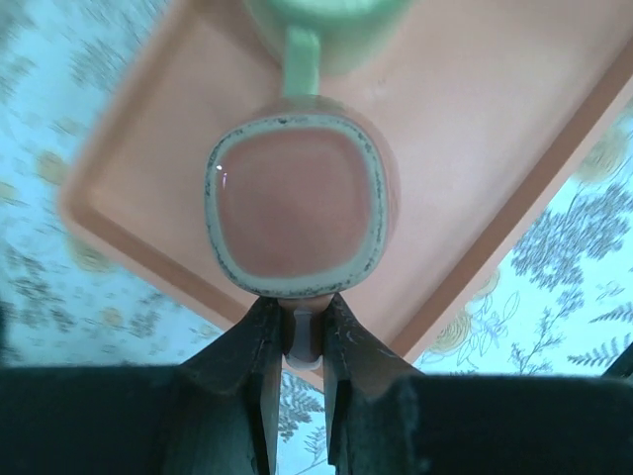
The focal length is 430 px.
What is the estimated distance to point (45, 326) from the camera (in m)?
0.286

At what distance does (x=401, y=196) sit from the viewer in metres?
0.257

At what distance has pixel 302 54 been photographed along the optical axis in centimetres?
17.2

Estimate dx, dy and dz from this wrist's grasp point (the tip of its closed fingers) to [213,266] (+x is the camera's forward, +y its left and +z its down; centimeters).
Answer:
(11.5, 6.0, -0.2)

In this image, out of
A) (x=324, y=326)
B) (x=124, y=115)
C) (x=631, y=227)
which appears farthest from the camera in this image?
(x=631, y=227)

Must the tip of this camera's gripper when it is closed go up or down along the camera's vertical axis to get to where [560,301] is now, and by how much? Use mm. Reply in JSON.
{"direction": "down", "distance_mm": 22}

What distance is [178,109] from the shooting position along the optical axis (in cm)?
24.8

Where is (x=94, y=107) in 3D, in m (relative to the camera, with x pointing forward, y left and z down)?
(0.263, 0.139, -0.081)

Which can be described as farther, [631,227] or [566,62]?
[631,227]

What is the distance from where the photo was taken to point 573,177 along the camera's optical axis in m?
0.272

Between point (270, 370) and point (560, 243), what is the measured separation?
0.849 ft

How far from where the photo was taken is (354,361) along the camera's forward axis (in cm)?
8.1

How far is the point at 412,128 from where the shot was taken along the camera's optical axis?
0.251 metres

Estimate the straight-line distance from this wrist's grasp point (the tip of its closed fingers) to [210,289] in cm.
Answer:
13.1

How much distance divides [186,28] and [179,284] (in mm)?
145

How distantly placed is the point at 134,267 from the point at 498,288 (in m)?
0.231

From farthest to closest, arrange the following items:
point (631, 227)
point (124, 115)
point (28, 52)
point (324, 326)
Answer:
point (631, 227) → point (28, 52) → point (124, 115) → point (324, 326)

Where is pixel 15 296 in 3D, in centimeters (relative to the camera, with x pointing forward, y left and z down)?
(28.3, 20.5, 4.0)

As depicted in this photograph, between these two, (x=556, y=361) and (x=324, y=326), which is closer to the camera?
(x=324, y=326)

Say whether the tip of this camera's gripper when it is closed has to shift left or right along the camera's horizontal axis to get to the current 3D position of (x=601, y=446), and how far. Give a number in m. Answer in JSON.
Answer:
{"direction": "right", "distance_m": 0.025}

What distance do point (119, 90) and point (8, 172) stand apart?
0.108m

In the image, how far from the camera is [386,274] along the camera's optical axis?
265 millimetres

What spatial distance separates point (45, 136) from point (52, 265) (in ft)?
0.278

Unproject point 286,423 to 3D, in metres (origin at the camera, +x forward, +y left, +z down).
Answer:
(0.299, 0.022, 0.132)

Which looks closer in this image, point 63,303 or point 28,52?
point 28,52

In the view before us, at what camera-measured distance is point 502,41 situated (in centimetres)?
24.3

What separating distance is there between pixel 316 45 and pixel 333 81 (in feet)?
0.247
